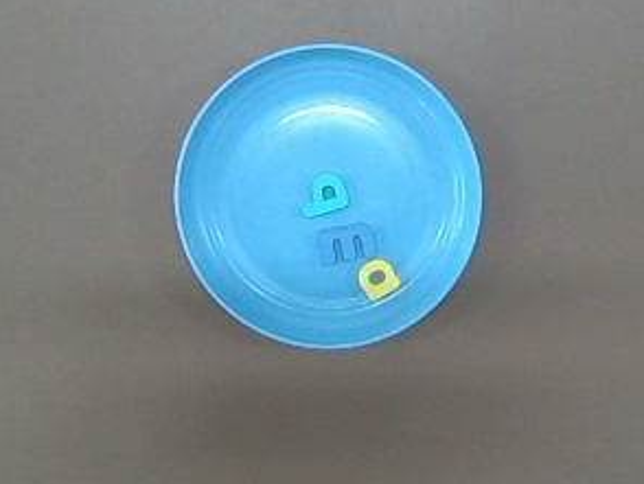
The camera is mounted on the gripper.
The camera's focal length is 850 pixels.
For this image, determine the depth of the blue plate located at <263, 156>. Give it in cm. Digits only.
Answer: 55.8
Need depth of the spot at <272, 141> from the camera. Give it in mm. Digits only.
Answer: 557
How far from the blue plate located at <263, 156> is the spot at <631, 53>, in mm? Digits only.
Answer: 250
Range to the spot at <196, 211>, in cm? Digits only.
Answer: 55.3
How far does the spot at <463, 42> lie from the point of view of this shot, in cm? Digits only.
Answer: 55.0
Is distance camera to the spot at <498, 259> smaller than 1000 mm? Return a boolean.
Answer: True
